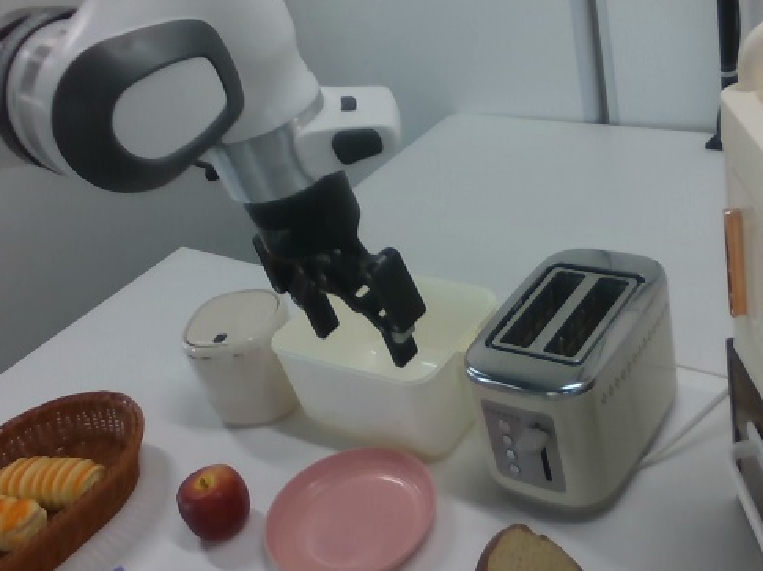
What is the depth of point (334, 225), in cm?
66.2
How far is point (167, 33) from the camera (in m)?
0.54
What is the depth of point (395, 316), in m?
0.68
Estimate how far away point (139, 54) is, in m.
0.52
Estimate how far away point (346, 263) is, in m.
0.68
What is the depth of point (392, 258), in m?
0.67
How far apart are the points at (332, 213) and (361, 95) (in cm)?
8.2
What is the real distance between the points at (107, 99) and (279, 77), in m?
0.12
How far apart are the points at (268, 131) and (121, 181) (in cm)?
10.2
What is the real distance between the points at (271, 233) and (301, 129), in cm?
8.5
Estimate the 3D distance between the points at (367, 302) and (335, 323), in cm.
10.5
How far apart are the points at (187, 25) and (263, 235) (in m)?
0.17
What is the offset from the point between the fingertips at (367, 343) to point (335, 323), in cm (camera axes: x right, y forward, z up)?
-2.8, 3.1, 1.5
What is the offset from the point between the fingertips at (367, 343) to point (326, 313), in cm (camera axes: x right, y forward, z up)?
-3.5, 2.0, 2.4
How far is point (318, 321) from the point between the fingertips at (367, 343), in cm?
4.7
